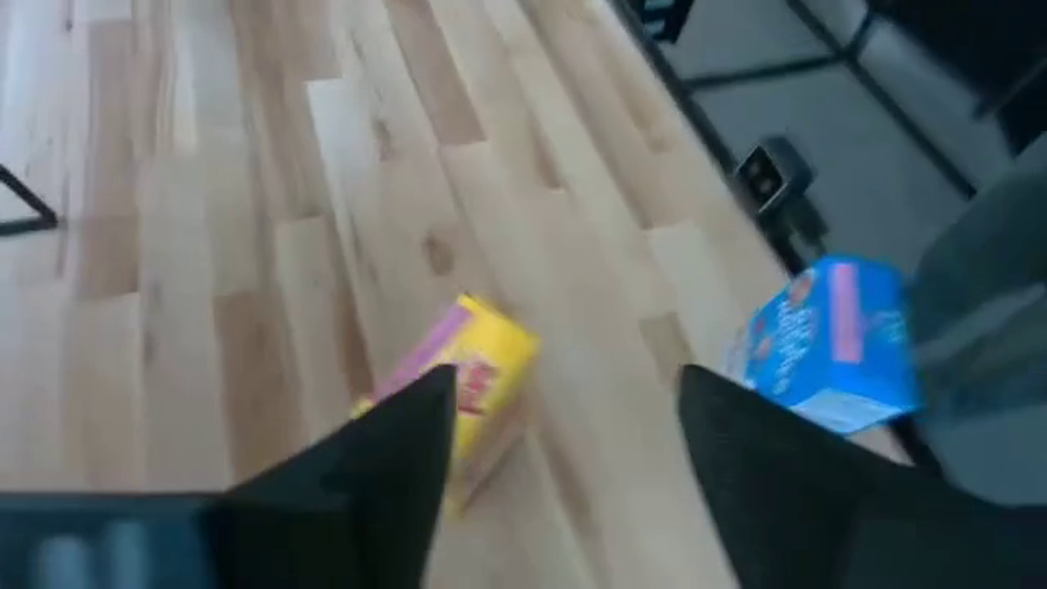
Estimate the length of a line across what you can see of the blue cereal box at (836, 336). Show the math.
True span: about 8.3 cm
Edges: (770, 303), (913, 375)
Span in pixels = sqrt((913 - 770)^2 + (375 - 303)^2) = 160 px
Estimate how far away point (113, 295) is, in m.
0.346
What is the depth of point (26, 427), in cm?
30.2
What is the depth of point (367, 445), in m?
0.069
